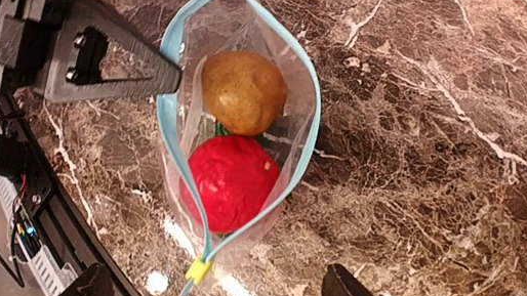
Would you mind estimating how wide the red fruit @ column 236, row 174 is in centimeters? Just the number.
5.7
